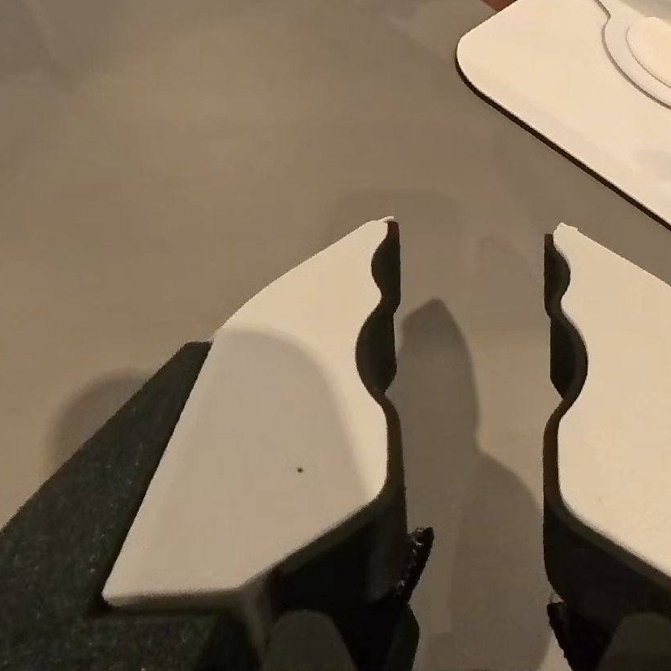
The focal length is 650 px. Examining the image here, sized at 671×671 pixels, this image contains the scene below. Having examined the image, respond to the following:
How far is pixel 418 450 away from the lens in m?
0.190

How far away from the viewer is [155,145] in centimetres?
23.3

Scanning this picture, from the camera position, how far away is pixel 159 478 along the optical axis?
80 millimetres

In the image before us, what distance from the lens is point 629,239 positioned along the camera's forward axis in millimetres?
243

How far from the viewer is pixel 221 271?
0.693 feet

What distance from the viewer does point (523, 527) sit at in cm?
18.1

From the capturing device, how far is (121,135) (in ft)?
0.764

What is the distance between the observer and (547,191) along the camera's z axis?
0.822 feet
